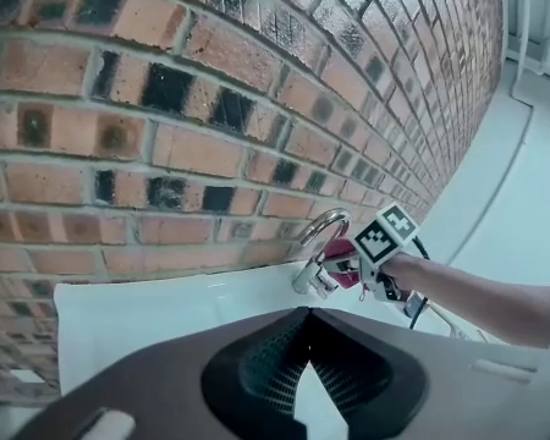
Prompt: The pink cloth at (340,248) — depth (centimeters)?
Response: Depth: 34.6 cm.

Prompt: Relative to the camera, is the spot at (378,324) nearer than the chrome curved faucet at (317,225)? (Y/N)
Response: Y

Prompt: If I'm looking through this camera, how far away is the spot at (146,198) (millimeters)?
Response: Close to 211 mm.

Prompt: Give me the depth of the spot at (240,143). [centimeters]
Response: About 23.4 cm from the camera.

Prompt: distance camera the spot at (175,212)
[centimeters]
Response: Estimated at 24.2 cm.

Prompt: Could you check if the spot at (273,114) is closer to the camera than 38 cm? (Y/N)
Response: Y

